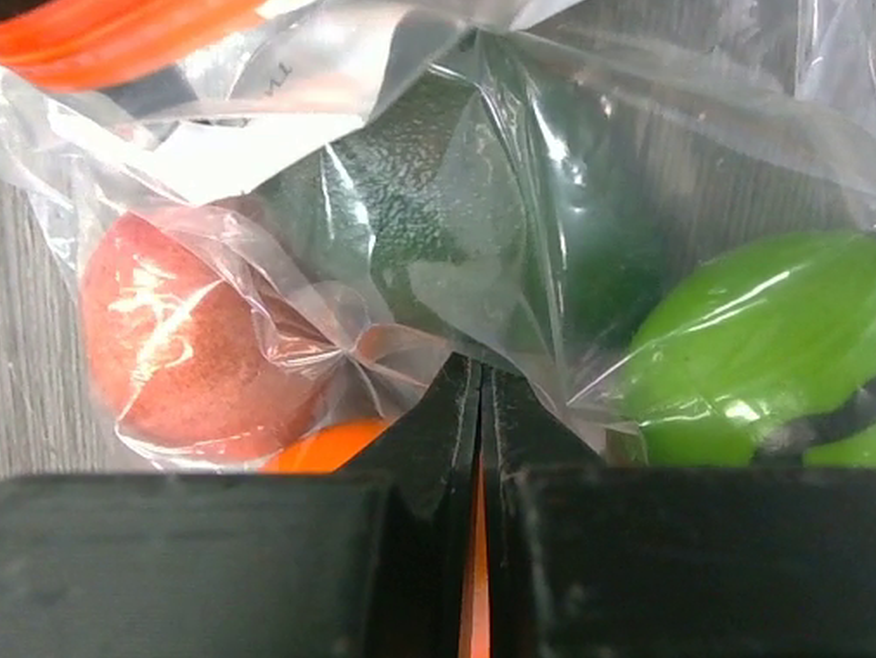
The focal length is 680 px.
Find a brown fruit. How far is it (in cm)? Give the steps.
Position in the image: (182, 373)
Endpoints: (88, 265), (266, 454)
Size in pixels = √((266 - 88)² + (454 - 265)²) = 260 px
Physical size ≈ 5.8 cm
Distance = focal length · physical size / size in pixels = 680 · 5.8 / 260 = 15.2 cm
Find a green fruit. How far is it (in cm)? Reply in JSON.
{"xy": [840, 347], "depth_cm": 9.9}
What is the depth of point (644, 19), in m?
0.156
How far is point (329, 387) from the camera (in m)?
0.159
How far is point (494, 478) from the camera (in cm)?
8.0
